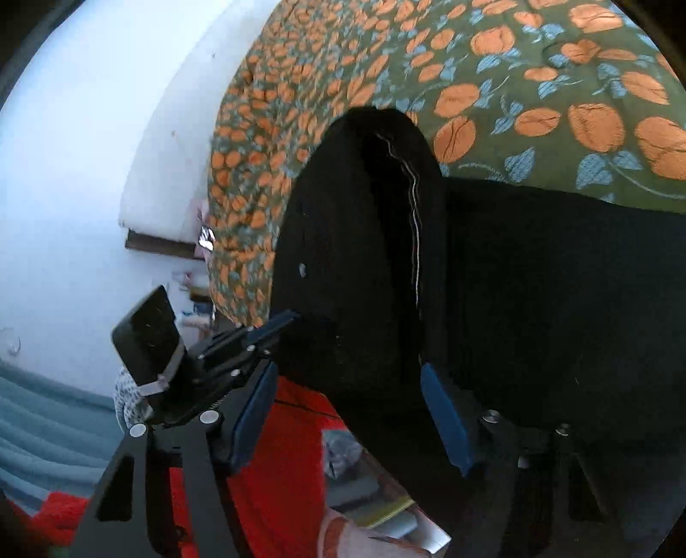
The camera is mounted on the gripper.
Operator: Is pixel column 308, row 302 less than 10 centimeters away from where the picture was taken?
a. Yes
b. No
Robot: b
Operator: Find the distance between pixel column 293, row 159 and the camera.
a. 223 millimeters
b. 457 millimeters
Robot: b
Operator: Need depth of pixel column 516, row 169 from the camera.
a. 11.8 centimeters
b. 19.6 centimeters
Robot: a
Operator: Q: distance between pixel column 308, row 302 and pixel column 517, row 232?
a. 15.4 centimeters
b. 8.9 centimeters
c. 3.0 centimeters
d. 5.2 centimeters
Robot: a
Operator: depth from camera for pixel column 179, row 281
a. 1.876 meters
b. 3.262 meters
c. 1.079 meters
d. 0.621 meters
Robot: c
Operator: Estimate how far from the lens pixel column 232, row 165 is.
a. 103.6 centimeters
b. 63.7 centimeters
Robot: b
